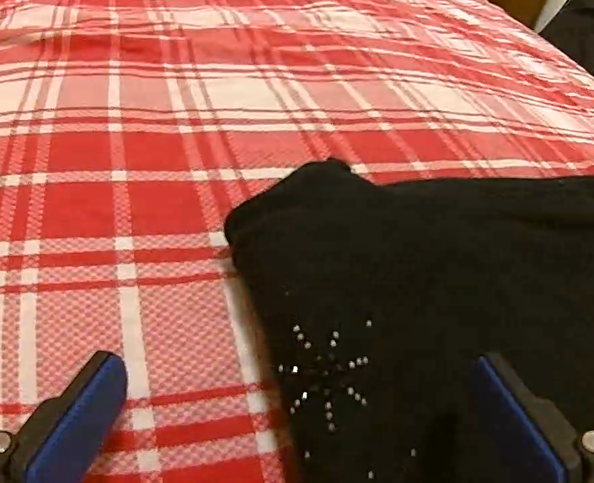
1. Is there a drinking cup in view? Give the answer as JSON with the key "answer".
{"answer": "no"}
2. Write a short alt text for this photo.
Black studded garment on red plaid cloth
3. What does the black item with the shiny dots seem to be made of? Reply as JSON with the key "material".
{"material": "fabric"}
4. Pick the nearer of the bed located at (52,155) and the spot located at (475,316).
The spot located at (475,316) is nearer the lens.
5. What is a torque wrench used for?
It is used to tighten bolts or nuts to a set torque.
